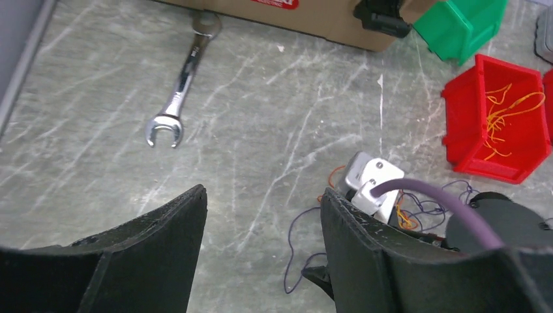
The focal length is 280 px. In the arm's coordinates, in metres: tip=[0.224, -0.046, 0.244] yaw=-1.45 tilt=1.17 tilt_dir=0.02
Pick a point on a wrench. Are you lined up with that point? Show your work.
Wrench: at (175, 97)
Going straight down, the gripper lands at: (230, 218)
Offset right in the picture ≈ -0.085 m
Offset up in the picture ≈ 0.162 m
Picture right, in the arm's axes = (cos(yaw), sin(yaw)) = (cos(-1.45), sin(-1.45)) = (0.121, -0.993)
Picture up, in the arm's axes = (-sin(yaw), cos(yaw)) = (0.993, 0.121)
Move = offset right · picture right + offset up · picture up = -0.085 · (0.121, -0.993) + 0.162 · (0.993, 0.121) = (0.151, 0.104) m
Target = tip + move = (0.224, -0.046) + (0.151, 0.104) = (0.375, 0.058) m
Length of the move = √(0.151² + 0.104²) = 0.183 m
Lined up (within 0.02 m)? 0.183 ≥ 0.02, so no
